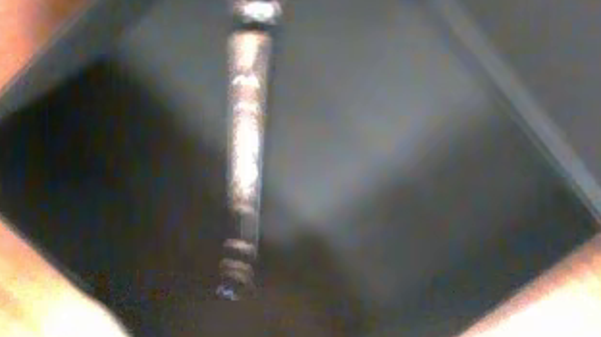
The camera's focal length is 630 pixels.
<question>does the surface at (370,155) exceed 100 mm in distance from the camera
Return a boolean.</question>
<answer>true</answer>
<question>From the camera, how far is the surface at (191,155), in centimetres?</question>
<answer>roughly 32.7 cm</answer>
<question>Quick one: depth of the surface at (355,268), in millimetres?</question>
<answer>roughly 333 mm</answer>
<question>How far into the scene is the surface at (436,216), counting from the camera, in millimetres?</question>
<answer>roughly 317 mm</answer>
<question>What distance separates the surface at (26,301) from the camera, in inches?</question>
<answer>roughly 14.7 in</answer>
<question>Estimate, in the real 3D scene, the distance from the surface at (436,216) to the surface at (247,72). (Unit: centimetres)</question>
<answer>roughly 11.9 cm</answer>
